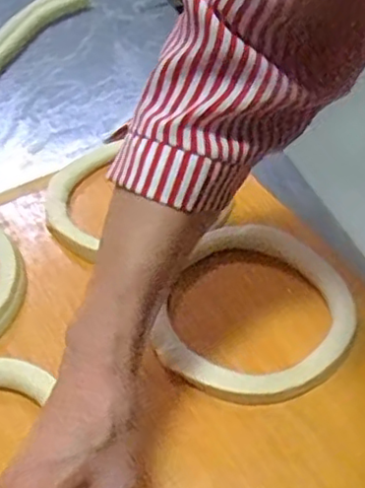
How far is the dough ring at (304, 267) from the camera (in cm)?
49.2
